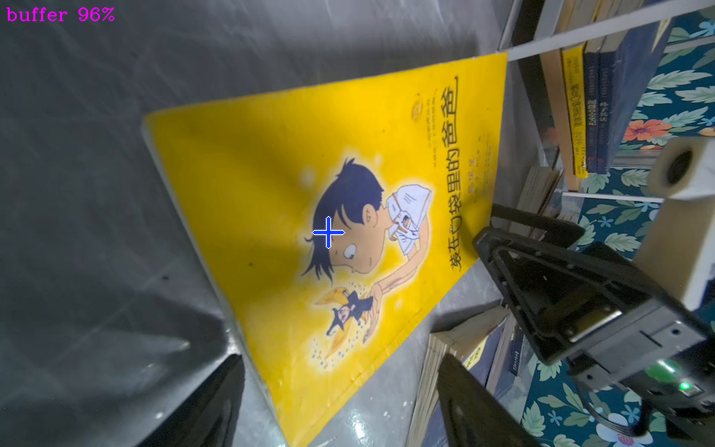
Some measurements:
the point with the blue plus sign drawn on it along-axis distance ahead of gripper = 1.1 inches
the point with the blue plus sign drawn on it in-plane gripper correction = left: 0.2 inches / up: 1.6 inches
